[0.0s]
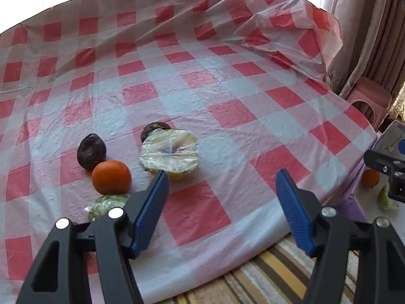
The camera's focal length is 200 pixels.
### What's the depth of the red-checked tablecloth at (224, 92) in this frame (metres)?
0.33 m

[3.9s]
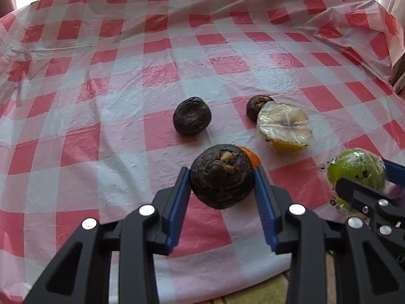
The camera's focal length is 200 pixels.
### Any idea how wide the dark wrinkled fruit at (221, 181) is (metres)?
0.04 m

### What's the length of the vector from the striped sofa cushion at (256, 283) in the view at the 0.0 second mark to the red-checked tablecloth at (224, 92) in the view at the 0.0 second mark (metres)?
0.28 m

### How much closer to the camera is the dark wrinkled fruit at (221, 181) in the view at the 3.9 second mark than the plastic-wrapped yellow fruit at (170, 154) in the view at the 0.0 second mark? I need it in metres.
0.09 m

